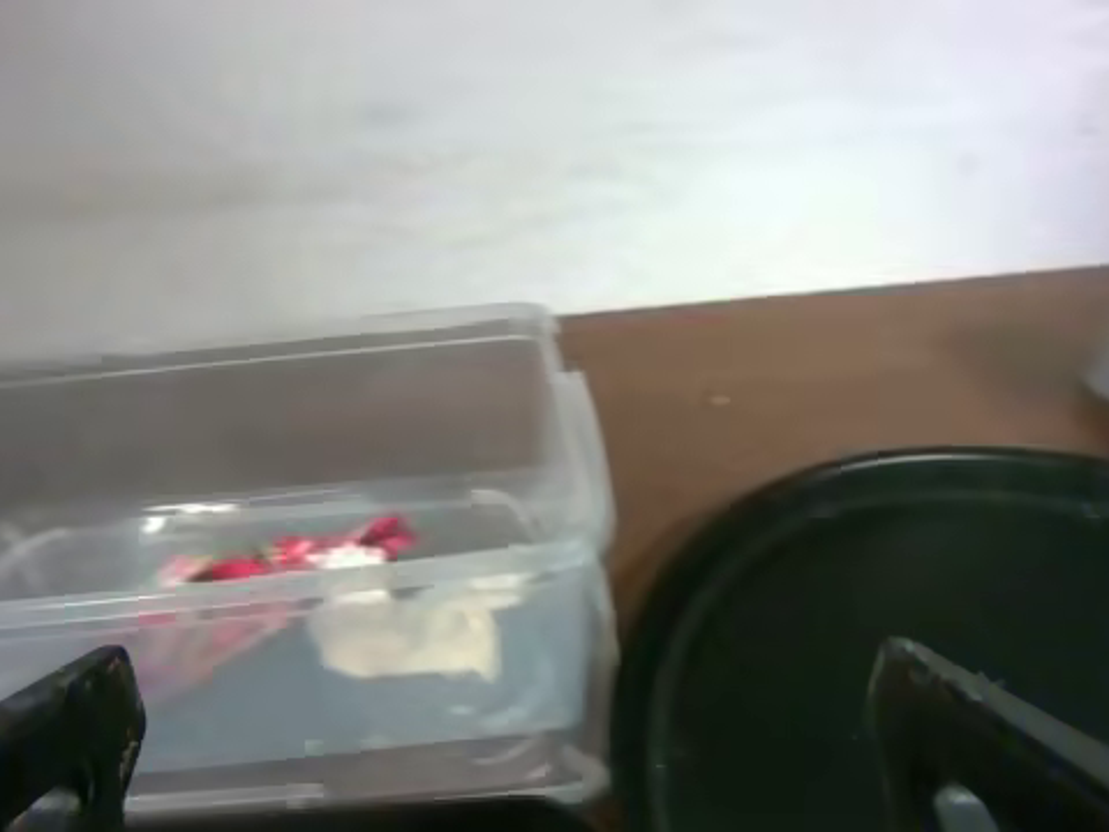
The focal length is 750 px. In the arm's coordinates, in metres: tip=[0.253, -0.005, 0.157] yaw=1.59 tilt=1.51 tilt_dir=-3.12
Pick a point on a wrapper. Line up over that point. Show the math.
Wrapper: pixel (289, 555)
Spot straight below the gripper: below the picture
Error right in the picture ≈ -0.109 m
Error up in the picture ≈ 0.199 m
Picture right, in the arm's axes = (cos(yaw), sin(yaw)) = (cos(1.59), sin(1.59)) = (-0.019, 1.000)
Picture up, in the arm's axes = (-sin(yaw), cos(yaw)) = (-1.000, -0.019)
Move = error right × picture right + error up × picture up = -0.109 × (-0.019, 1.000) + 0.199 × (-1.000, -0.019) = (-0.197, -0.113) m
Goal = tip + move = (0.253, -0.005) + (-0.197, -0.113) = (0.056, -0.118) m
Distance to move = √((-0.197)² + (-0.113)²) = 0.227 m
Lined up before the move (within 0.02 m)? 0.227 ≥ 0.02, so no
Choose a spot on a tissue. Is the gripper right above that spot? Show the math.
Tissue: pixel (405, 636)
Spot straight below the gripper: below the picture
Error right in the picture ≈ -0.044 m
Error up in the picture ≈ 0.124 m
Picture right, in the arm's axes = (cos(yaw), sin(yaw)) = (cos(1.59), sin(1.59)) = (-0.019, 1.000)
Picture up, in the arm's axes = (-sin(yaw), cos(yaw)) = (-1.000, -0.019)
Move = error right × picture right + error up × picture up = -0.044 × (-0.019, 1.000) + 0.124 × (-1.000, -0.019) = (-0.123, -0.046) m
Goal = tip + move = (0.253, -0.005) + (-0.123, -0.046) = (0.130, -0.051) m
Distance to move = √((-0.123)² + (-0.046)²) = 0.131 m
Lined up (within 0.02 m)? 0.131 ≥ 0.02, so no
